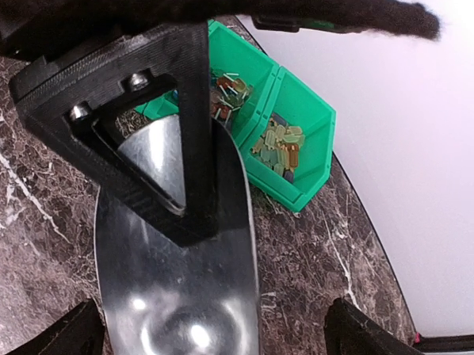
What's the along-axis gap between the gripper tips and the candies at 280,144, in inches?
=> The candies at 280,144: 13.2 in.
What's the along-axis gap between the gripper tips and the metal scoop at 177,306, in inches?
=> The metal scoop at 177,306: 0.4 in.
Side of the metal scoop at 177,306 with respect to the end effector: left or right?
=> Should be left.
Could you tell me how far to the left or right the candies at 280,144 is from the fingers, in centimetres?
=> 10.3 cm right or so.
